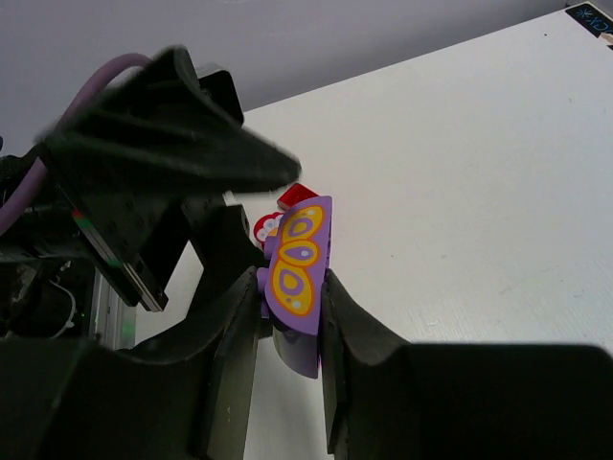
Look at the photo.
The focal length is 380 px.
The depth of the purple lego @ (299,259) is 0.130 meters.
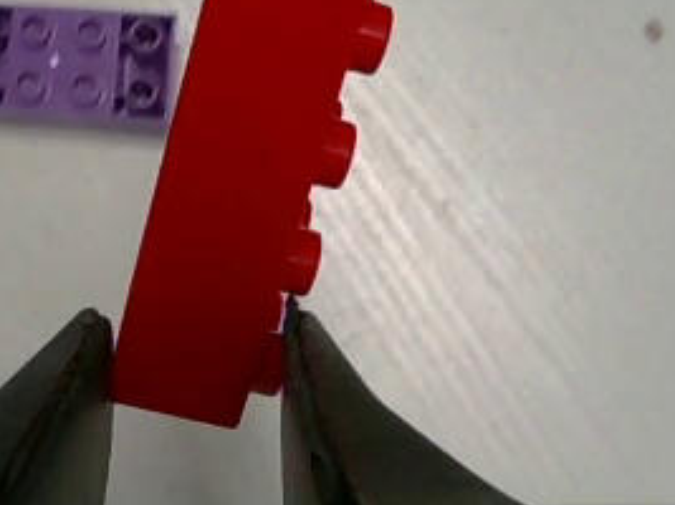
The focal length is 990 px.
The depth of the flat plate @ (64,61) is 0.274 meters.
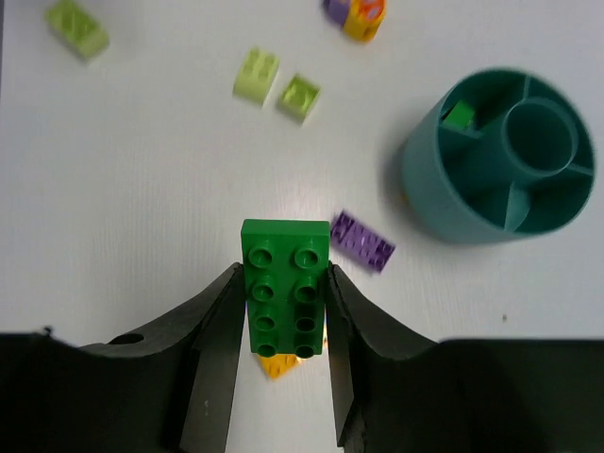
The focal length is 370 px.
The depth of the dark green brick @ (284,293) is 0.147 meters.
